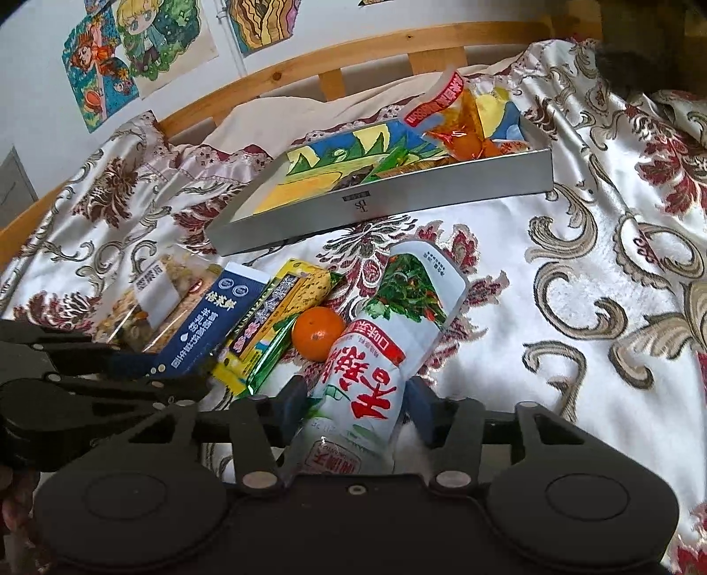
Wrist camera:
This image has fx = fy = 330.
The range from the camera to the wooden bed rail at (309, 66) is fifty-four centimetres.
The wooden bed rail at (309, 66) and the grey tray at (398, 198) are fifty-one centimetres apart.
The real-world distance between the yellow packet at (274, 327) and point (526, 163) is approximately twenty-two centimetres.
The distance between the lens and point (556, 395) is twelve centimetres.
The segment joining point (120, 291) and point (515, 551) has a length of thirty-eight centimetres.
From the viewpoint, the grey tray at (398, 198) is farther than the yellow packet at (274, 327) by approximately five centimetres.
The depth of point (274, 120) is fifty-six centimetres.
